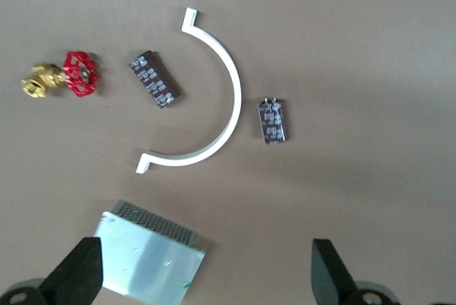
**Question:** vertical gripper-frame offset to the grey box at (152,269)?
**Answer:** Approximately 14.0 centimeters down.

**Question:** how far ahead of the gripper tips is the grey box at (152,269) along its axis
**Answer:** 25.9 centimeters more.

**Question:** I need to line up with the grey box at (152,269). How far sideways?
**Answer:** 8.4 centimeters to the left.

